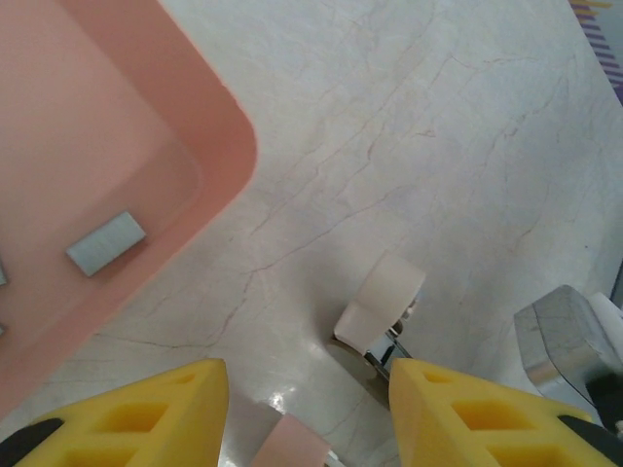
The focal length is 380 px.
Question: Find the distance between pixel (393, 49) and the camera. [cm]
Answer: 23.0 centimeters

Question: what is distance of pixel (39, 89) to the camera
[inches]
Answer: 5.3 inches

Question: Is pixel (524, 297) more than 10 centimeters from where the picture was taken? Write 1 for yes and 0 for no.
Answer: 1

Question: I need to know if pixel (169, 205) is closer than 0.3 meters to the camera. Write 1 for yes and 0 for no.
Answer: 1

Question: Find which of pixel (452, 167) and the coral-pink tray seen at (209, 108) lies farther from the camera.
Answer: pixel (452, 167)

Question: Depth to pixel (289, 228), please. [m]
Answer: 0.179 meters

